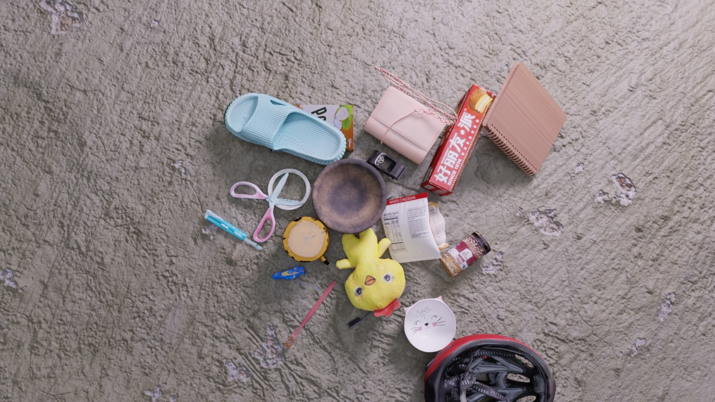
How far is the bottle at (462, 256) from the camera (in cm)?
114.4
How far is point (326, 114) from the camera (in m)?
1.139
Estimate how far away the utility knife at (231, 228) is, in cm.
114.4
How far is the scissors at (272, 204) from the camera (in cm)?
113.7
